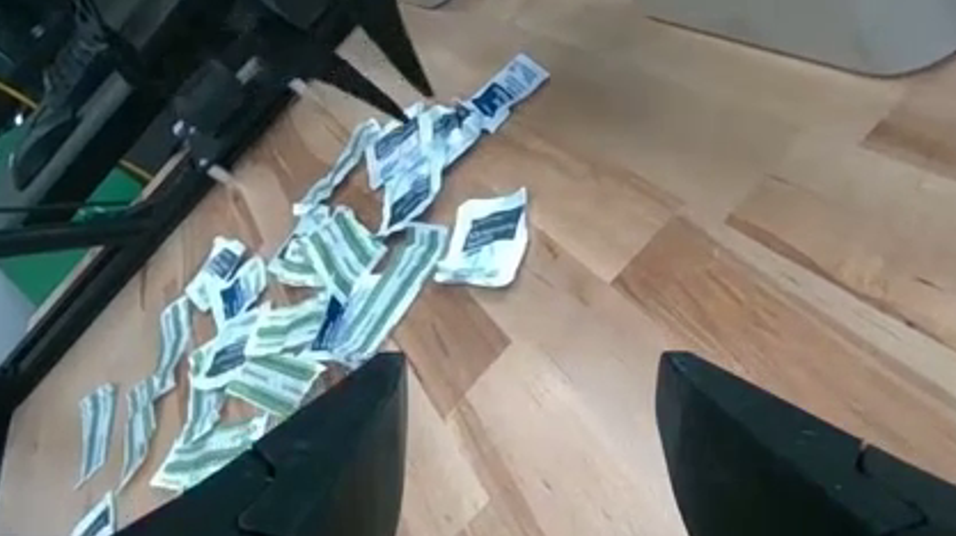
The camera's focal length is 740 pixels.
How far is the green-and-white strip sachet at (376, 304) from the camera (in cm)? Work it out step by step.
Actual size ≈ 8.4 cm
Edge pixels: (339, 354), (436, 226)
Apparent size = √((436 - 339)² + (354 - 226)²) = 161 px
Depth = focal length × actual size / apparent size = 740 × 8.4 / 161 = 38.6 cm
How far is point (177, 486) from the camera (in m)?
0.41
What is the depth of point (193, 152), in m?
0.69
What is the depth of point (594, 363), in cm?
27.5
